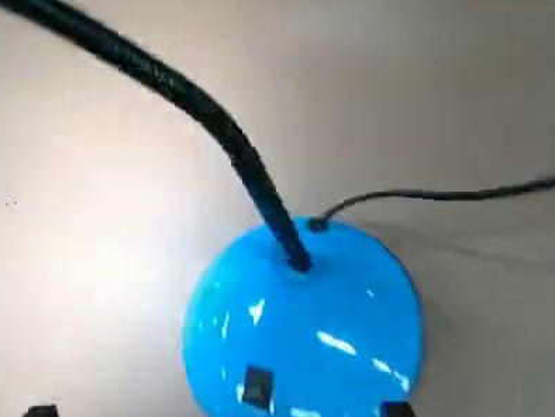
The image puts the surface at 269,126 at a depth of 0.383 meters.
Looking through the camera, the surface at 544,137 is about 0.324 meters away.
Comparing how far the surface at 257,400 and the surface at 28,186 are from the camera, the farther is the surface at 28,186.
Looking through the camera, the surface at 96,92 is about 0.447 meters away.
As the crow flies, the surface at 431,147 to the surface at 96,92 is 0.273 meters.
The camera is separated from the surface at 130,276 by 0.364 meters.
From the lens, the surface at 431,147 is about 0.341 meters away.
